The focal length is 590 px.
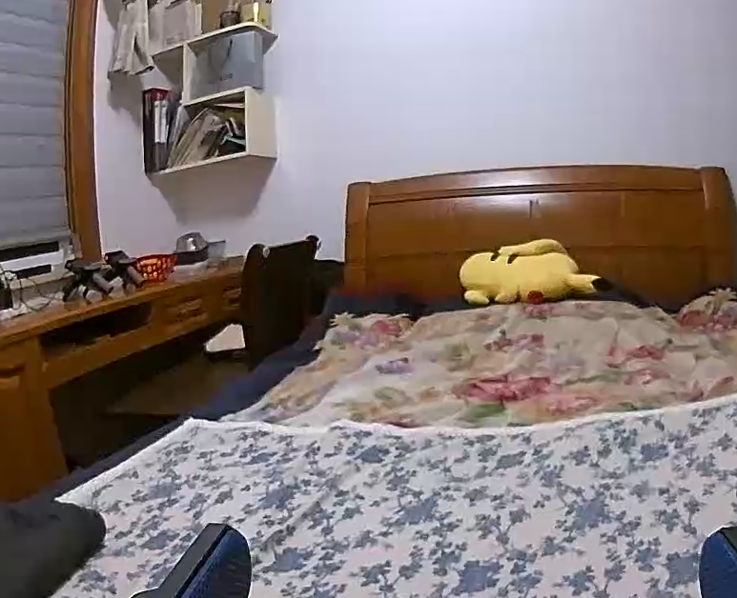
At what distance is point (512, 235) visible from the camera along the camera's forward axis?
6.576 feet

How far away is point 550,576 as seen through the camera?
0.432m

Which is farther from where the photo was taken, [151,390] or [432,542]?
[151,390]

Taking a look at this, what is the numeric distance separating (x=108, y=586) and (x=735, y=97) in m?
2.265

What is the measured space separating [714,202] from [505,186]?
0.745 meters

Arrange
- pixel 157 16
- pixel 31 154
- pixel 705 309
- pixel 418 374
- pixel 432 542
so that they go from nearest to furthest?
pixel 432 542 < pixel 418 374 < pixel 705 309 < pixel 31 154 < pixel 157 16

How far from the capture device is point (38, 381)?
1.311m

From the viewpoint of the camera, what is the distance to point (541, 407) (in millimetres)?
900

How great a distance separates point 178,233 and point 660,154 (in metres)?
1.966

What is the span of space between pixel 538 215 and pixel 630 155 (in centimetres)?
41.8

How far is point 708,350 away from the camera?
1.072 metres

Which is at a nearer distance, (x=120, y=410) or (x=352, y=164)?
(x=120, y=410)

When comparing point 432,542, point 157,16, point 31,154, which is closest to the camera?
point 432,542

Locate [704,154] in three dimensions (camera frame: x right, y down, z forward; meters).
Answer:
(1.170, -0.555, 1.843)

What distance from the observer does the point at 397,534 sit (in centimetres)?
54.7

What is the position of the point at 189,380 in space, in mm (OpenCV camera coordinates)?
(-535, 226, 1692)

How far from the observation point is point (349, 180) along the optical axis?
2289 millimetres

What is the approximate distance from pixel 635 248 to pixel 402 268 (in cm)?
81.7

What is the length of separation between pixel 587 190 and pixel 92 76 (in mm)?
1873

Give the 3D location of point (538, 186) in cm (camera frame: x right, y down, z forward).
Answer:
(58.2, -40.6, 200.2)

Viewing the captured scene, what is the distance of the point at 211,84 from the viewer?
221.3 cm

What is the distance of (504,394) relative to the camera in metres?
0.999
